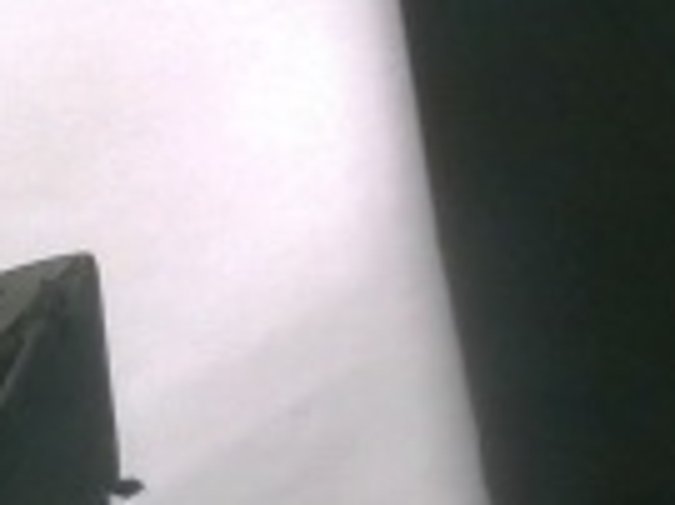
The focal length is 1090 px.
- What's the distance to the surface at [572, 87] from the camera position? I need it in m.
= 0.171
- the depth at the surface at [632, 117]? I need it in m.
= 0.169
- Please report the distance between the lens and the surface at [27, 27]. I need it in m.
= 0.166
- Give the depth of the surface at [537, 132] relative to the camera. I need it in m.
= 0.167
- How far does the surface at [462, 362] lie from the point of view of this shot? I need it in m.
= 0.153
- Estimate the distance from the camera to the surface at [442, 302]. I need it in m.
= 0.156
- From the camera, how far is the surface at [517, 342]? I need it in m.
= 0.154
